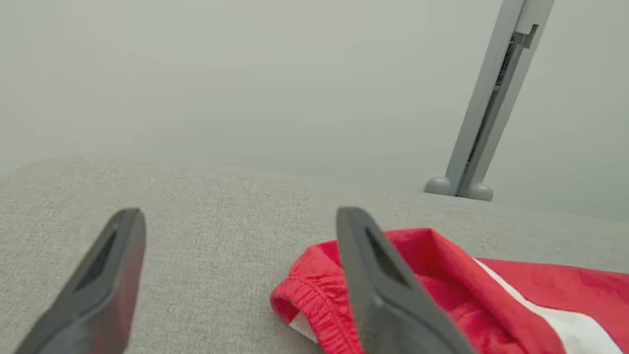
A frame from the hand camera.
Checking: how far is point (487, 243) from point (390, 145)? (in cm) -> Roughly 42.7 centimeters.
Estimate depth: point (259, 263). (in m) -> It's 0.339 meters away.
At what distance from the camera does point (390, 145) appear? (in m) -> Maybe 0.836 meters.
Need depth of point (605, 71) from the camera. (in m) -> Point (605, 71) sits about 0.782 meters away.
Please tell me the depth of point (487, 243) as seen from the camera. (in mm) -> 423 millimeters from the camera.
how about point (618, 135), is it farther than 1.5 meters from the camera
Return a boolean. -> False
